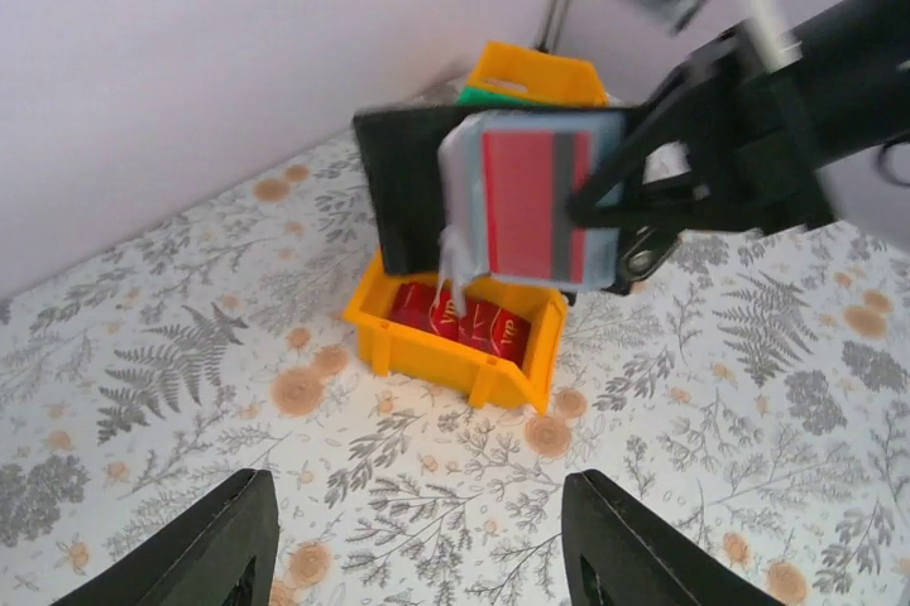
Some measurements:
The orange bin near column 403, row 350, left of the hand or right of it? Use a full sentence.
Compared with the jaws, the orange bin near column 403, row 350 is off to the left.
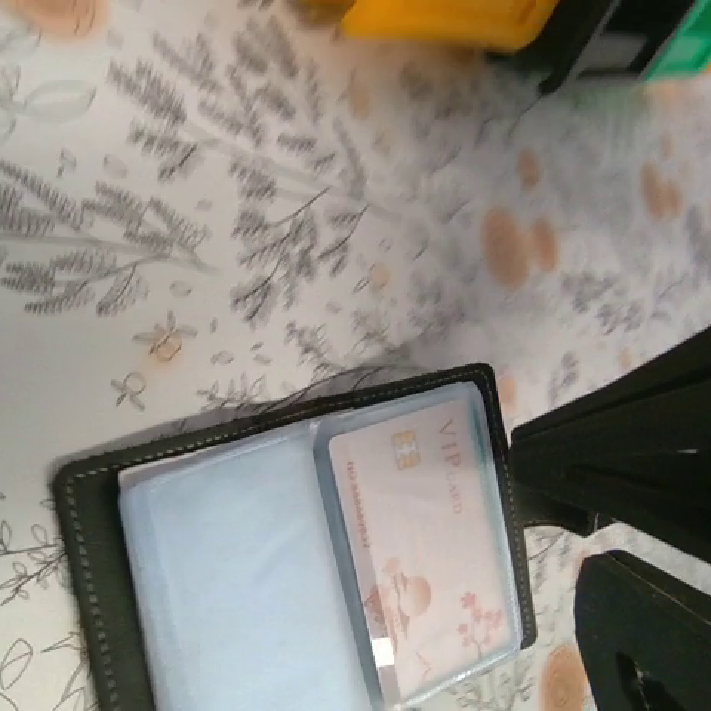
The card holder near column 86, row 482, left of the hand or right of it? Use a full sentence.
Compared with the jaws, the card holder near column 86, row 482 is off to the left.
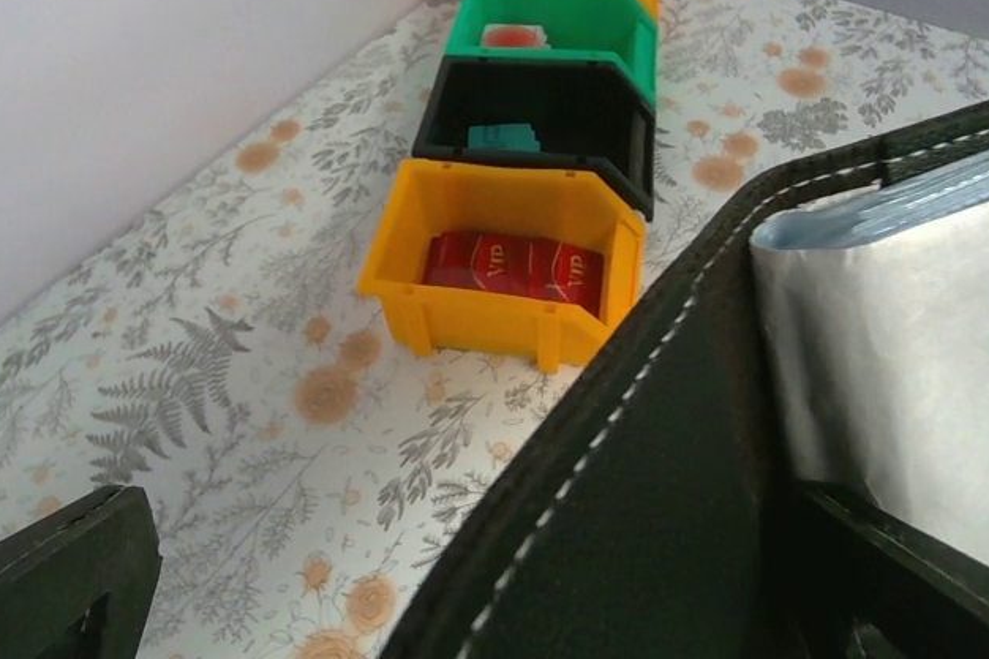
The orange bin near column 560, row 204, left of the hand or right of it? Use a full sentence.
Compared with the jaws, the orange bin near column 560, row 204 is off to the right.
